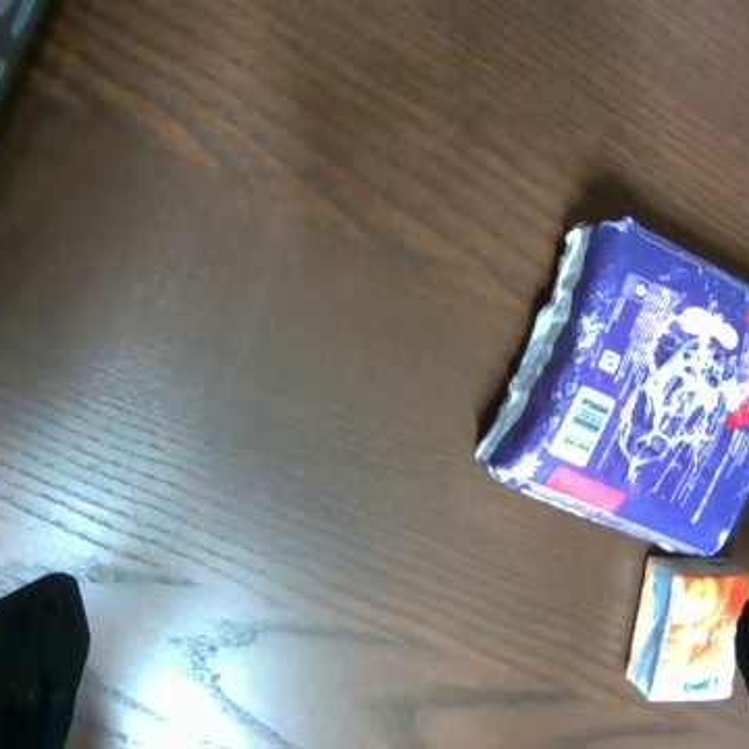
Input: How far left/right must the TCP travel to sit in line with the barcode at column 581, row 429?
A: 7.6 cm right
B: 7.6 cm left
Output: A
Input: Is the purple foil packet at column 668, row 354 positioned less than 40 cm from the arm's fingertips?
A: Yes
B: No
Output: A
Input: fingertips to the barcode at column 581, row 429, forward component along the tool axis only?
A: 7.5 cm
B: 11.8 cm
C: 4.8 cm
D: 18.5 cm
Output: D
